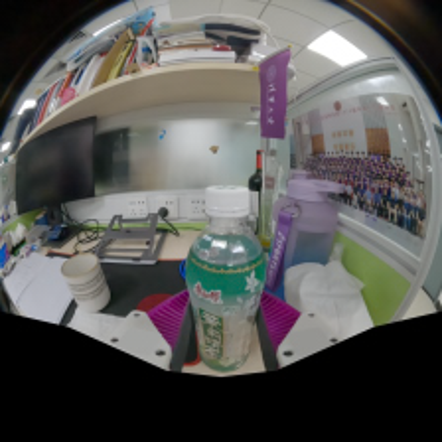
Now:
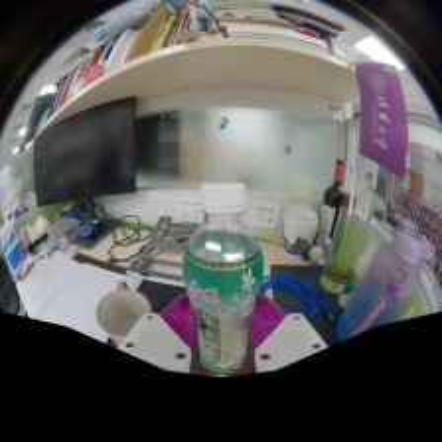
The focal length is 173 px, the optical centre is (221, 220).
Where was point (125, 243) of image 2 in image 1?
[86, 241]
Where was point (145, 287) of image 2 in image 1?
[101, 266]
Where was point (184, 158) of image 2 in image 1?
[132, 166]
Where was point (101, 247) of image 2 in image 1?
[68, 246]
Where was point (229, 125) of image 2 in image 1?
[166, 135]
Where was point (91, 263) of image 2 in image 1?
[60, 256]
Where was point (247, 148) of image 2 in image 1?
[181, 153]
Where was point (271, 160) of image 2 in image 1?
[201, 161]
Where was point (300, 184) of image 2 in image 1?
[229, 178]
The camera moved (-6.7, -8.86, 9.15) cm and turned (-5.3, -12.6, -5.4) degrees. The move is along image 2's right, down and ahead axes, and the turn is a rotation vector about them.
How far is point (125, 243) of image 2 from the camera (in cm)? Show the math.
Same point in image 1: (86, 241)
Lens distortion: too large to triangulate
Depth by eye ≈ 49.5 cm
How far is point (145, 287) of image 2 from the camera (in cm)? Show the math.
Same point in image 1: (101, 266)
Lens distortion: too large to triangulate
Depth by eye ≈ 33.4 cm
